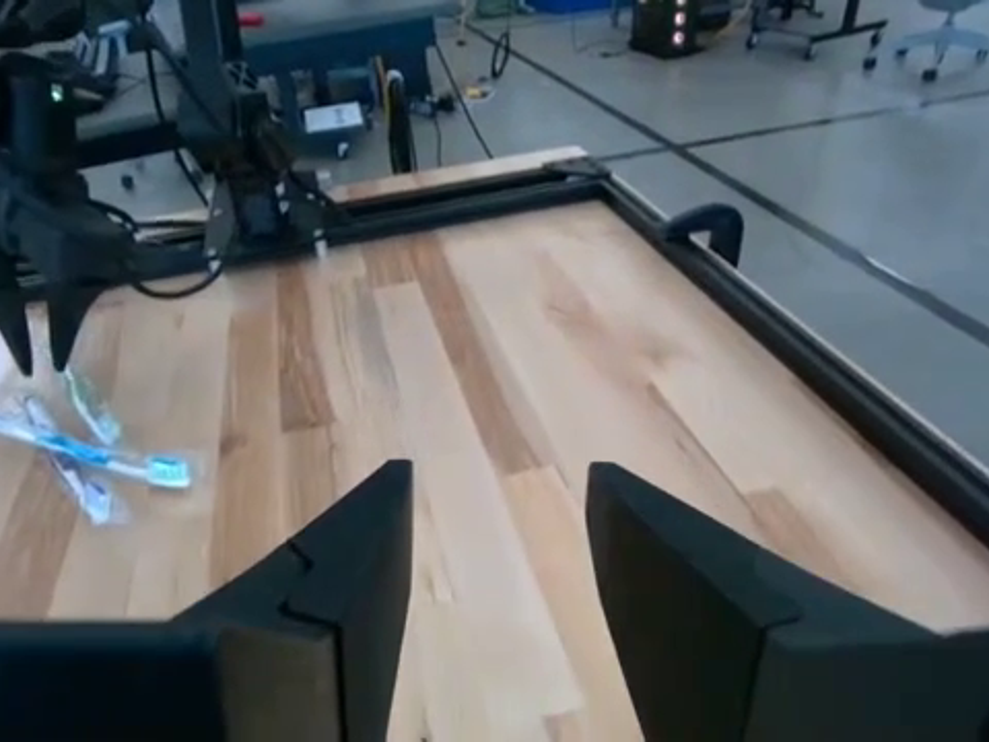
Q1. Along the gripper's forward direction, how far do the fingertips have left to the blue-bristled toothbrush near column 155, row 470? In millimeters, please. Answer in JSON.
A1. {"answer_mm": 289}

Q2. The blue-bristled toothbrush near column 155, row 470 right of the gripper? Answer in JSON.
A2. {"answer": false}

